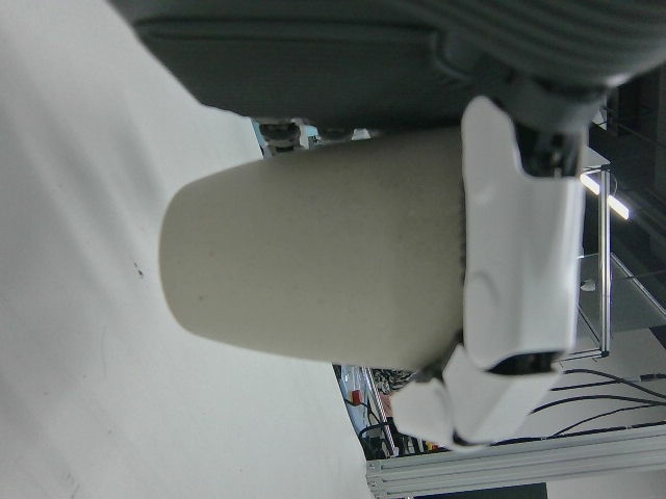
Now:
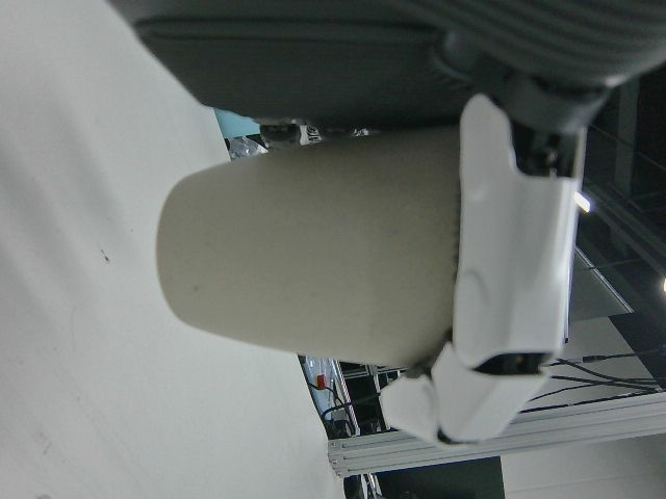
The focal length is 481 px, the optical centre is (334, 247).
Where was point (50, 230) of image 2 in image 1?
[80, 243]
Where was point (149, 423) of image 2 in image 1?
[185, 454]
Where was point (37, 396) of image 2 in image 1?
[64, 432]
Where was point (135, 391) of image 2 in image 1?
[171, 419]
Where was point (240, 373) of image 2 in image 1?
[278, 393]
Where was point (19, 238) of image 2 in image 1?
[46, 252]
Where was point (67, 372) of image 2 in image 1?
[97, 402]
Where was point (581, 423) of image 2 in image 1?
[641, 448]
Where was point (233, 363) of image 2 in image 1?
[271, 382]
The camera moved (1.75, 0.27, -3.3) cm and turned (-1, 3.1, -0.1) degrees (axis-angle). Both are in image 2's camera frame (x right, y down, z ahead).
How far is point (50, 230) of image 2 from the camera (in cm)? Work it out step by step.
Match in image 1: (80, 243)
Lens distortion: small
Corrected for the turn = (80, 243) rotated by (1, -3.1, 0.1) degrees = (46, 234)
Disparity in x = 46 - 50 = -4 px, too small to triangulate
Depth ≈ 26.7 cm
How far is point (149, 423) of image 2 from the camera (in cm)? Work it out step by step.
Match in image 1: (185, 454)
Lens distortion: small
Corrected for the turn = (185, 454) rotated by (1, -3.1, 0.1) degrees = (157, 448)
Disparity in y = 448 - 423 = 25 px
Pixels from centre = 448 - 247 = 201 px
Depth = (focal length * move down - pixels from centre * move ahead) / disparity = (481 * 0.27 - 201 * (-3.3)) / 25 = (129.87 - (-663.3)) / 25 = 793.17 / 25 = 31.7 cm
